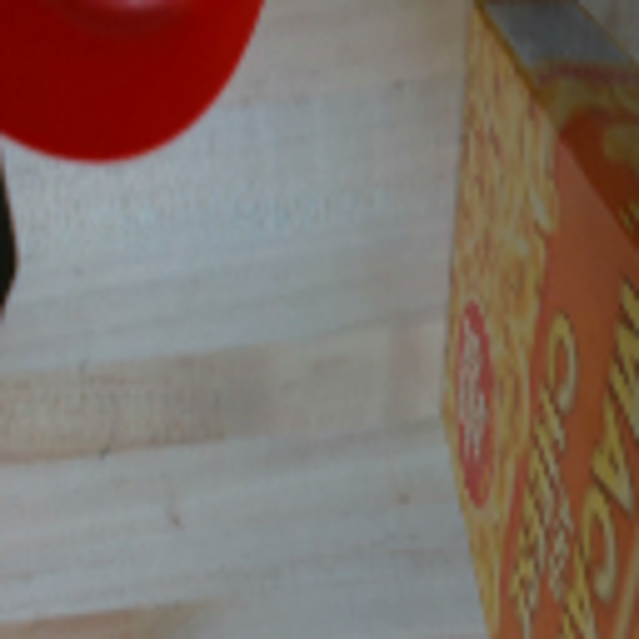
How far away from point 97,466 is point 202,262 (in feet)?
0.290

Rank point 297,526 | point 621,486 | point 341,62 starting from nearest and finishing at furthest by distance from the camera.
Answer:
point 621,486 < point 341,62 < point 297,526

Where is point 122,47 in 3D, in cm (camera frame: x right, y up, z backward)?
(-5.8, 6.0, -18.3)

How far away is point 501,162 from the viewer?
176 mm

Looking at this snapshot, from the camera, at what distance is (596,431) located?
0.123 meters

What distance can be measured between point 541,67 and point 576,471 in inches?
3.15

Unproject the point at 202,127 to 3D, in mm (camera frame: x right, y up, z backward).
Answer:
(-40, 48, -209)

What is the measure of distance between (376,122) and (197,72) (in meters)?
0.067

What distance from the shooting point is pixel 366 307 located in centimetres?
23.7

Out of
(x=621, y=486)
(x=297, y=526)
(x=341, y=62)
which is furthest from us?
(x=297, y=526)

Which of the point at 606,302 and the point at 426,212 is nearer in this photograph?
the point at 606,302

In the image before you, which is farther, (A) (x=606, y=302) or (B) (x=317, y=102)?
(B) (x=317, y=102)

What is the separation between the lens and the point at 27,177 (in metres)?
0.213

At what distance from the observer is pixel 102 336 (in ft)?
0.783

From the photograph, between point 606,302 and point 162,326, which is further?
point 162,326

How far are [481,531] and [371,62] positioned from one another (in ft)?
0.393

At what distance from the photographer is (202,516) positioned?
0.275 metres

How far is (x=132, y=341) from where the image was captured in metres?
0.240

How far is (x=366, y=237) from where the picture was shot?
0.226 metres

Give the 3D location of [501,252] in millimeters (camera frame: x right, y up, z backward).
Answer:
(52, 14, -177)

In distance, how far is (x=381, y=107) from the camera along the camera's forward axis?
0.687ft

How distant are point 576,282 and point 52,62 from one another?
149mm

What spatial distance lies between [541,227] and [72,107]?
0.130 m
